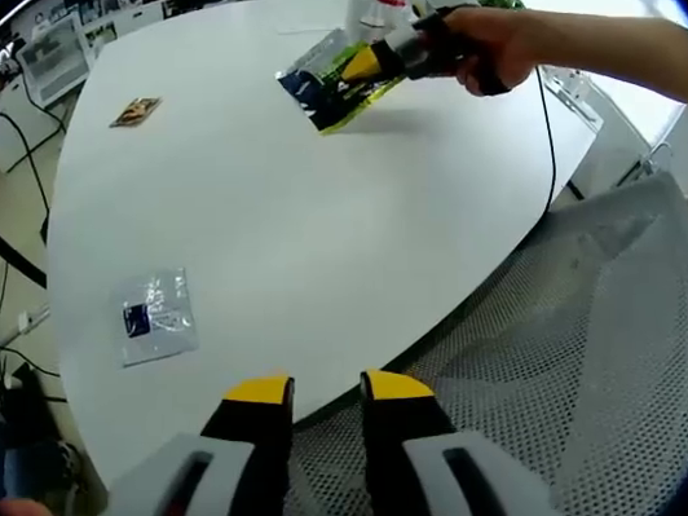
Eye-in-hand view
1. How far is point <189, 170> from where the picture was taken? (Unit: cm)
21.3 cm from the camera.
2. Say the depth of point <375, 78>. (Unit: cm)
It's about 24.1 cm away.
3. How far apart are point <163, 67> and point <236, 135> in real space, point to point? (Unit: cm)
Around 29.8 cm.
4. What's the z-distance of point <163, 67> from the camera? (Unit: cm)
31.0 cm or so.
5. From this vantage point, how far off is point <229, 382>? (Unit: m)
Around 0.146 m.
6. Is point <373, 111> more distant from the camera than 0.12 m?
Yes.
